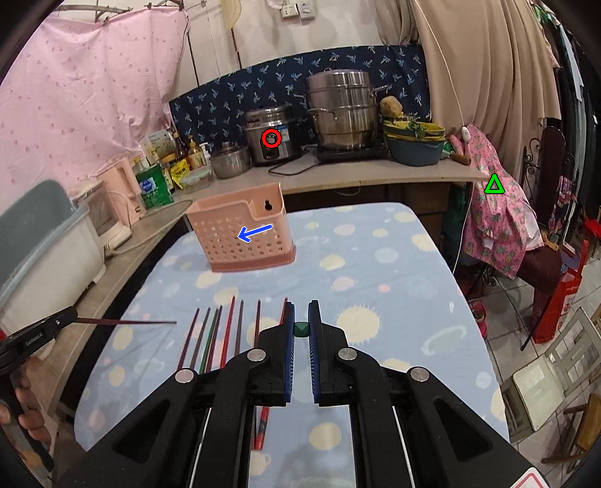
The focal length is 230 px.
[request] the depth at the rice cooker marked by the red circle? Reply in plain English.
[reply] The camera is 35.0 inches from the rice cooker marked by the red circle.
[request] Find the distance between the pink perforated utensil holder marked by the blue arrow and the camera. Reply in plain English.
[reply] The camera is 16.4 inches from the pink perforated utensil holder marked by the blue arrow.
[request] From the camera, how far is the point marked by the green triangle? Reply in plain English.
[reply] Looks like 25.9 inches.
